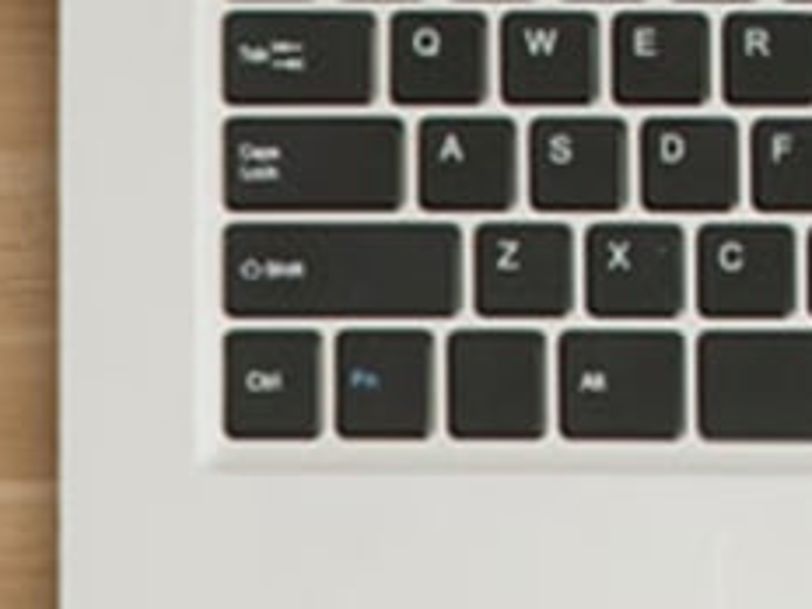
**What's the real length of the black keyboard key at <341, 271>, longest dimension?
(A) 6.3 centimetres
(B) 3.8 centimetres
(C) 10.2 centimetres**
(B)

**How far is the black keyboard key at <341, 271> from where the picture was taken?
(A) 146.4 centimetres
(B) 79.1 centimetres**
(B)

